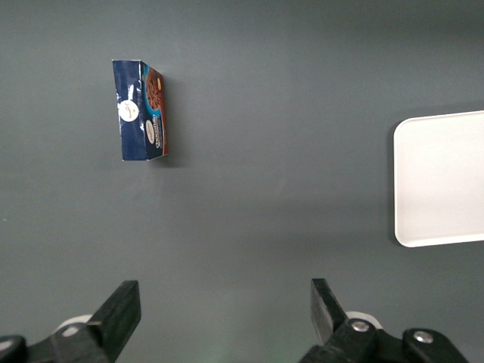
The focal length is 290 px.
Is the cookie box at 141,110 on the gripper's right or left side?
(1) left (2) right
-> 1
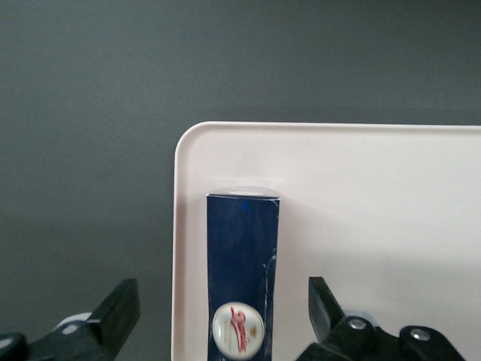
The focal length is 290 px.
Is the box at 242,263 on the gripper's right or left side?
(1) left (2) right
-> 2
